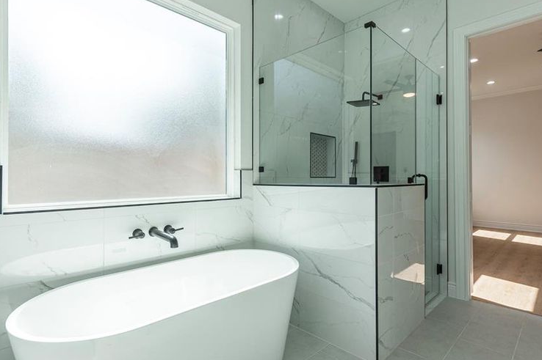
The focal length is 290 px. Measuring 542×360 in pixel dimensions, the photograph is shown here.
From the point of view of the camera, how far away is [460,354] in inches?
69.3

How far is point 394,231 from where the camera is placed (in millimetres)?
1814

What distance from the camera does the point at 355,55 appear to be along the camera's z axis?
7.09 ft

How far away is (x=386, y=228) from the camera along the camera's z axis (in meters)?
1.73

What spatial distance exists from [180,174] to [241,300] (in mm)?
1092

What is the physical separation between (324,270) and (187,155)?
4.16ft

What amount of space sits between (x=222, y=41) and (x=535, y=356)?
3.00m

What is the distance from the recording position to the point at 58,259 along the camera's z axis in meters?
1.47

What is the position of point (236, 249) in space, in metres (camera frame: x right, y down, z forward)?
(-0.26, 0.51, 2.11)

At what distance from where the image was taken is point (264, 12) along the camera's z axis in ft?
8.21

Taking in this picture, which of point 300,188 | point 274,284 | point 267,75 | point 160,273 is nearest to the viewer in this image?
point 274,284

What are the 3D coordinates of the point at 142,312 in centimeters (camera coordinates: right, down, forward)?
(-73, 75, 164)

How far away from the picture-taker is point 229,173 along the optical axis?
7.64ft

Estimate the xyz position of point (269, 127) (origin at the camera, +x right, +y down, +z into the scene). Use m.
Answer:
(-0.01, -0.45, 2.46)

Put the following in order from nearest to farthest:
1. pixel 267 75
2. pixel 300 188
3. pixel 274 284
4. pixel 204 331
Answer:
pixel 204 331 < pixel 274 284 < pixel 300 188 < pixel 267 75

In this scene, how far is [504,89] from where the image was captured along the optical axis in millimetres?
5622

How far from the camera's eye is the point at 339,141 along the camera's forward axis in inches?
93.9

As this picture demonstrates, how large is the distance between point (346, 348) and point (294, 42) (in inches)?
104

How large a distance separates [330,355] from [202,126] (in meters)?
1.79

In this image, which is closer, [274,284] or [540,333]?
[274,284]

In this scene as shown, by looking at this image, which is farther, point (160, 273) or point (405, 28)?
point (405, 28)

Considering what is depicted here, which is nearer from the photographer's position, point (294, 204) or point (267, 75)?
point (294, 204)

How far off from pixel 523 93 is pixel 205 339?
23.2 ft
